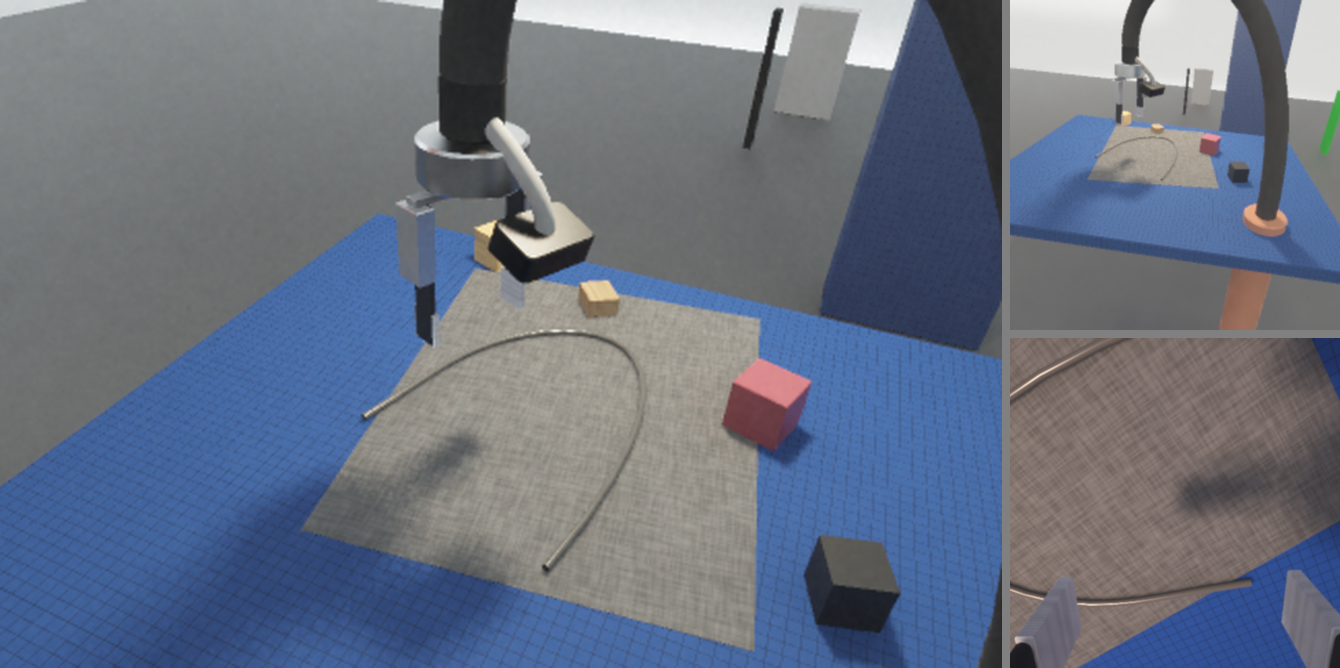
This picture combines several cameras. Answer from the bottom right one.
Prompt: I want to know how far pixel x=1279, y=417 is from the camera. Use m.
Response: Roughly 0.191 metres from the viewpoint.

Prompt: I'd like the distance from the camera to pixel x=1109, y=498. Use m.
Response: Approximately 0.209 metres.

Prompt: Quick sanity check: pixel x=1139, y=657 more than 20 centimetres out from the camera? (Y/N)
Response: Y

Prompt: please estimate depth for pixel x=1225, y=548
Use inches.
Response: That's 8.7 inches.

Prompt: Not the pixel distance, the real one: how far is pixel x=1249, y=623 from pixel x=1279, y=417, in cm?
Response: It's about 19.1 centimetres.

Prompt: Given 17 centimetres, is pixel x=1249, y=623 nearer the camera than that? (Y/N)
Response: N

